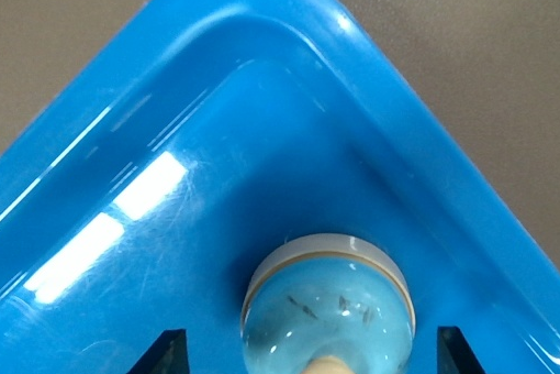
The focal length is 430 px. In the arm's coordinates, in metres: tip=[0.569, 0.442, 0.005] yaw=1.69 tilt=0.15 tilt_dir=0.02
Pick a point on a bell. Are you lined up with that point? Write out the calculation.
Bell: at (328, 327)
Where the gripper would land: (311, 336)
Gap right in the image ~ 0.008 m
Gap up in the image ~ 0.023 m
Image right, in the arm's axes = (cos(yaw), sin(yaw)) = (cos(1.69), sin(1.69)) = (-0.119, 0.993)
Image up, in the arm's axes = (-sin(yaw), cos(yaw)) = (-0.993, -0.119)
Move = gap right * image right + gap up * image up = 0.008 * (-0.119, 0.993) + 0.023 * (-0.993, -0.119) = (-0.024, 0.005) m
Target = tip + move = (0.569, 0.442) + (-0.024, 0.005) = (0.545, 0.447) m
Length of the move = sqrt((-0.024)**2 + 0.005**2) = 0.025 m
Lined up (within 0.02 m)? 0.025 >= 0.02, so no
